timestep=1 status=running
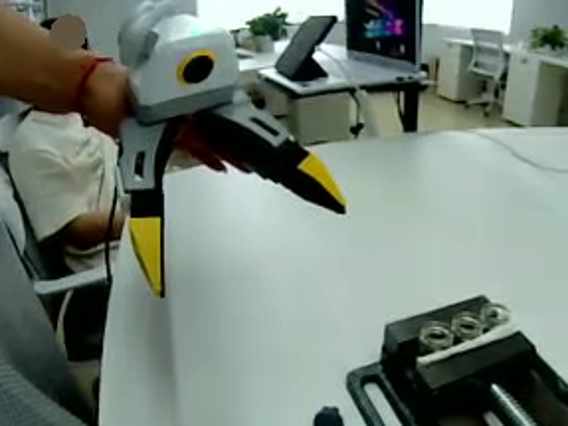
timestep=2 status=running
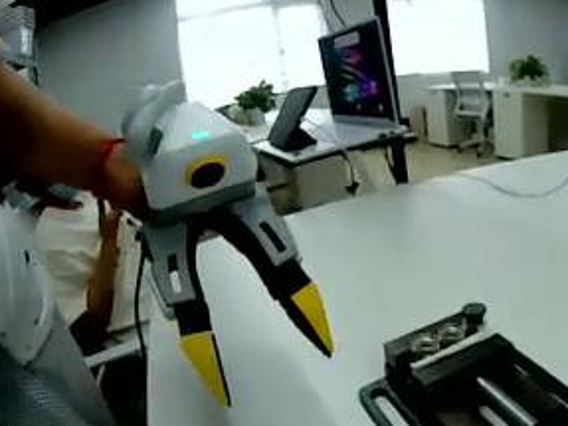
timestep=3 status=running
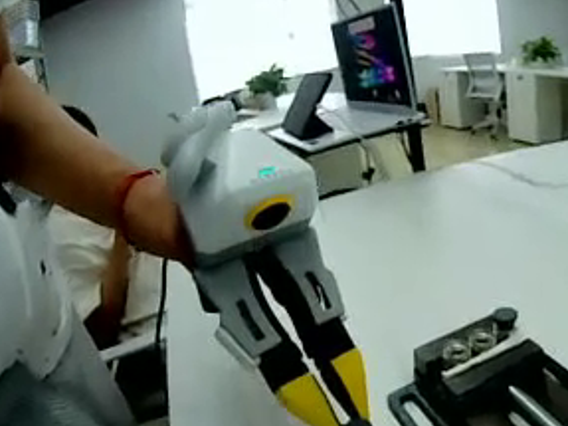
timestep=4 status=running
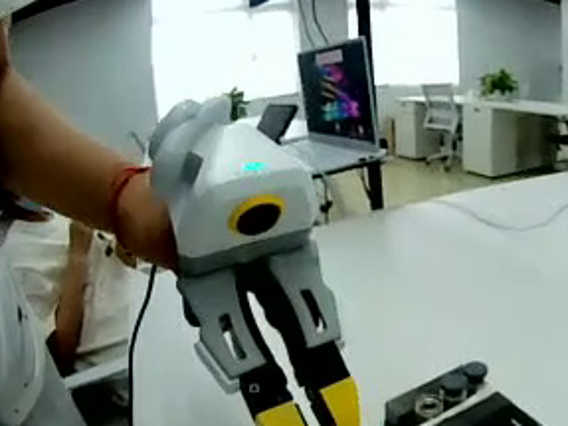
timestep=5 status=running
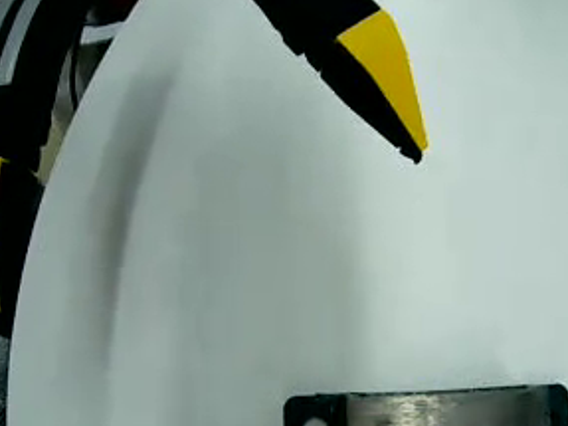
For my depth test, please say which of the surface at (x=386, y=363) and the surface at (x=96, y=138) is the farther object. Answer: surface at (x=96, y=138)
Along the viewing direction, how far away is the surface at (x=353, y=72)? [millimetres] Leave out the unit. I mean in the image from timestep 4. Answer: 853
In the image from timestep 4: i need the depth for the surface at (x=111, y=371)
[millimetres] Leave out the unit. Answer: 759
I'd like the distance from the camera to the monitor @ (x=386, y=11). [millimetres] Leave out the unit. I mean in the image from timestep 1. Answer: 802
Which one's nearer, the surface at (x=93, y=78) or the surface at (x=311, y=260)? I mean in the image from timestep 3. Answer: surface at (x=311, y=260)
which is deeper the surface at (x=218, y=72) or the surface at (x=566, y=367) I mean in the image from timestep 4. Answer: surface at (x=218, y=72)
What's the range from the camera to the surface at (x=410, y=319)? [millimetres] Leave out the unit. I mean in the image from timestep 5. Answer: 190
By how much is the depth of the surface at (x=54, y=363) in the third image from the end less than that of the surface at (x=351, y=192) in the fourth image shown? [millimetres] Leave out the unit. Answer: 2521
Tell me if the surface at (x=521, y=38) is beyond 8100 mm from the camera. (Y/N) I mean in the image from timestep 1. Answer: N.
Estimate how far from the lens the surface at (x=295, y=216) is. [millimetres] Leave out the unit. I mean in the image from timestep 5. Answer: 225
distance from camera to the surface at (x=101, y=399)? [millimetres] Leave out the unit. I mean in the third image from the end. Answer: 317
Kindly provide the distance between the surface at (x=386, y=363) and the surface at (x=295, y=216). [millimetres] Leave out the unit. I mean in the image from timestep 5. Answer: 90
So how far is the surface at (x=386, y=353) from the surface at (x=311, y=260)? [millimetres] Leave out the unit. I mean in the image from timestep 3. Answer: 151
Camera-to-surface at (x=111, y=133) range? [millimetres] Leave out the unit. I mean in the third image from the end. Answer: 4185
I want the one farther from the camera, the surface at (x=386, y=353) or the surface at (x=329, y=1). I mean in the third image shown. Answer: surface at (x=329, y=1)
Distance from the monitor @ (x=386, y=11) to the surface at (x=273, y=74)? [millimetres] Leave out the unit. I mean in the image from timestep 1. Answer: 278
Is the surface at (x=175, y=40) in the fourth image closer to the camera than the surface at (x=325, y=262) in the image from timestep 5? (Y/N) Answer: N.
